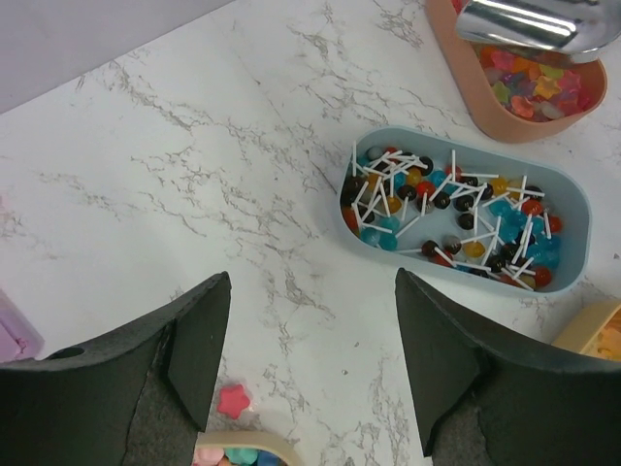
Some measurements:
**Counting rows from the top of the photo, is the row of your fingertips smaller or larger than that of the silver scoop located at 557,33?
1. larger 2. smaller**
1

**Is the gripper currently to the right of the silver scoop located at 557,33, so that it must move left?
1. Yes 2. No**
2

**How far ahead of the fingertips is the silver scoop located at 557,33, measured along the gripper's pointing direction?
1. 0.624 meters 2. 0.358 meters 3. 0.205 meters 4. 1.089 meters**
3

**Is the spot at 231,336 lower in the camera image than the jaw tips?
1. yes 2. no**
1

